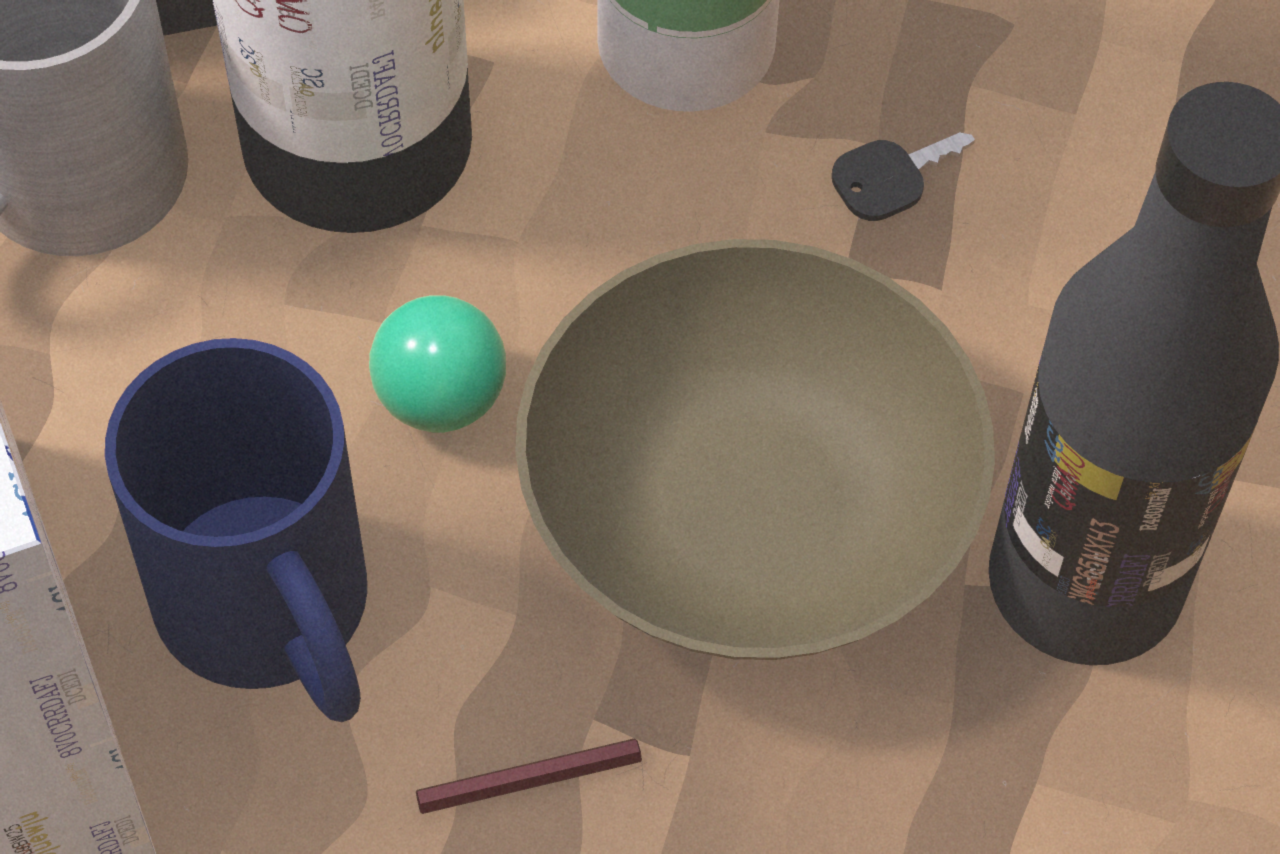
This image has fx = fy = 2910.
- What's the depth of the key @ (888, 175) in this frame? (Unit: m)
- 0.948 metres.
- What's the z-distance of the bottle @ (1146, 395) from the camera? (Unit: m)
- 0.739 metres.
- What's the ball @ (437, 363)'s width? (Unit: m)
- 0.041 metres.
